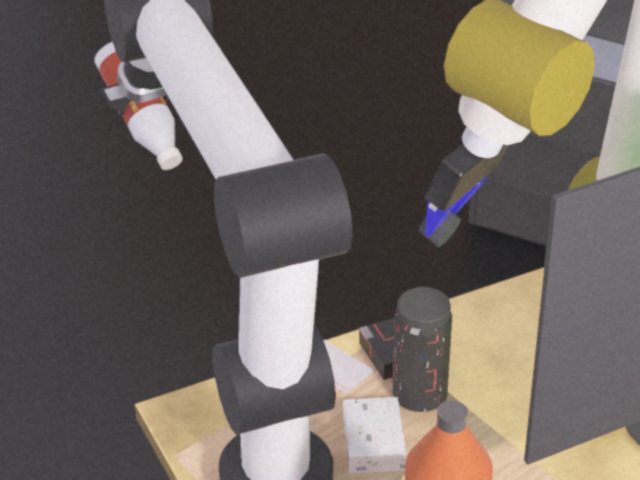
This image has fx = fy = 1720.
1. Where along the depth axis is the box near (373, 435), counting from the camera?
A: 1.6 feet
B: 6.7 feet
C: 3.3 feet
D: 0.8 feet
B
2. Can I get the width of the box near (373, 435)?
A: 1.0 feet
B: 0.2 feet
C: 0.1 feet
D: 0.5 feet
B
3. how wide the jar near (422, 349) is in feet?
0.2 feet
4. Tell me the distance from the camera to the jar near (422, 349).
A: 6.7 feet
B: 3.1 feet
A
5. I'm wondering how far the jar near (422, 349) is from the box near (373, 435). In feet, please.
0.4 feet
